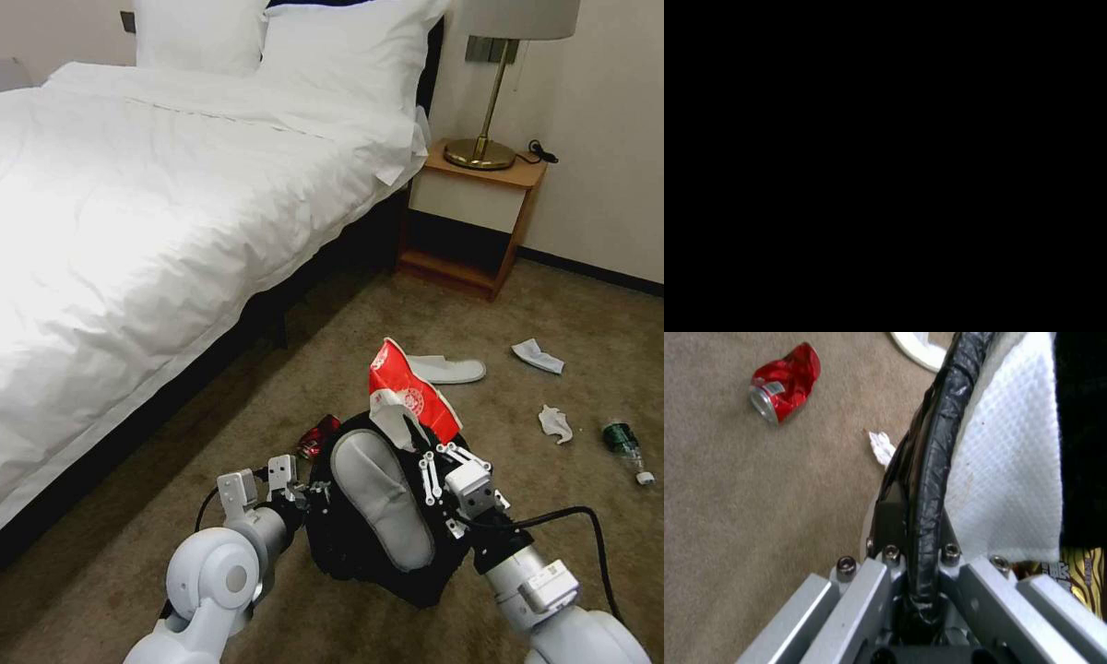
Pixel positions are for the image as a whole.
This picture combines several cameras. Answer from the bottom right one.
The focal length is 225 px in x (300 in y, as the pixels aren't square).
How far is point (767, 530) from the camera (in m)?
0.337
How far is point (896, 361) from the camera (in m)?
0.610
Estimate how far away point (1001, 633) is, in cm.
6.8
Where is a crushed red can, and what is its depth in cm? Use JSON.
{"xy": [784, 383], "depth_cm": 36.0}
